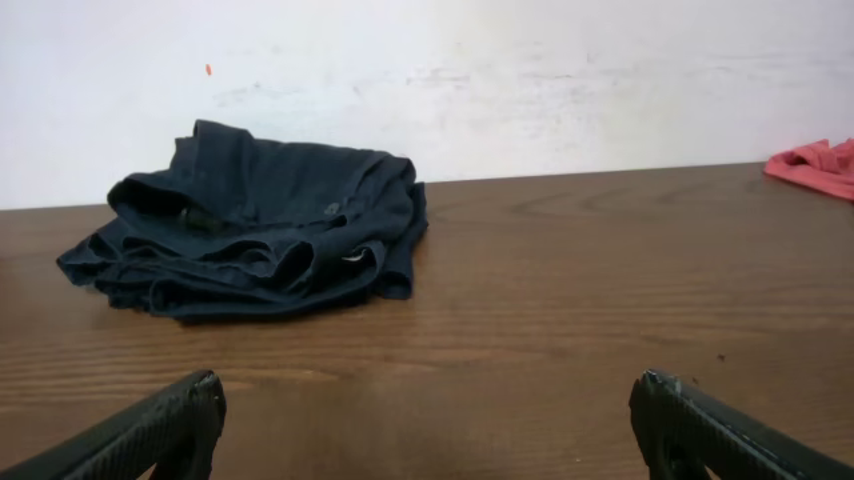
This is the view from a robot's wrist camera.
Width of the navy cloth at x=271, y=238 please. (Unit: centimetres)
around 26 centimetres
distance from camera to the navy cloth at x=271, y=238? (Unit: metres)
around 0.35 metres
